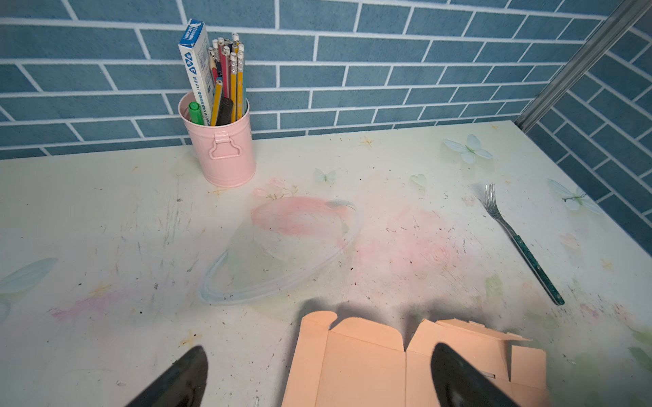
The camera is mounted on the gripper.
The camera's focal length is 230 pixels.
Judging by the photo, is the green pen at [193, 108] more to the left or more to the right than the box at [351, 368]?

left

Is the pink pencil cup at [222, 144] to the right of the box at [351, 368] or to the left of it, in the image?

left

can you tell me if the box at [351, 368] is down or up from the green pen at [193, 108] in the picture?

down

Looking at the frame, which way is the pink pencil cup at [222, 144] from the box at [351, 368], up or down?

up

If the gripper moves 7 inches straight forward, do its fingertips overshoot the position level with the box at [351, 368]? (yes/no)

yes

